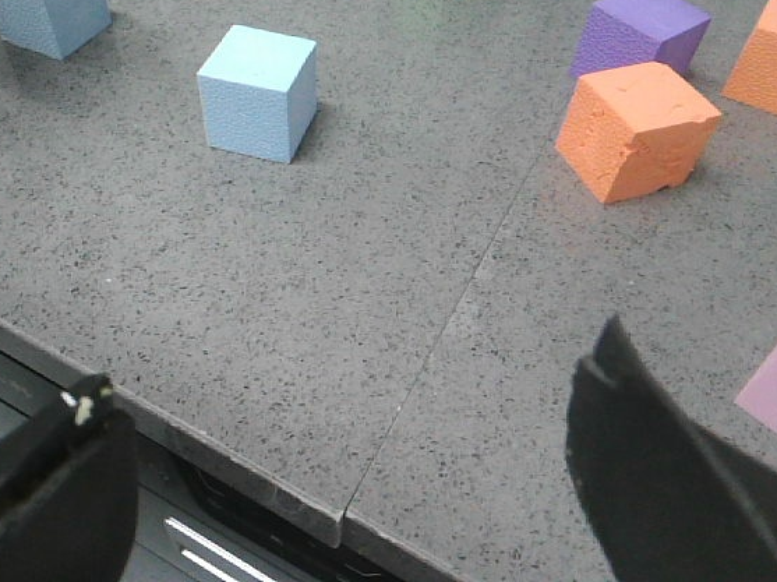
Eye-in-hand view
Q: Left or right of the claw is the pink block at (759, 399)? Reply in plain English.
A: From what I can see, right.
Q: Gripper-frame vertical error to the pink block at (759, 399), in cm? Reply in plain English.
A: You'd move 12.5 centimeters down.
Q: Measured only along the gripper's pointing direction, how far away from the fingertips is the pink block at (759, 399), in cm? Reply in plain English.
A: The pink block at (759, 399): 19.2 centimeters.
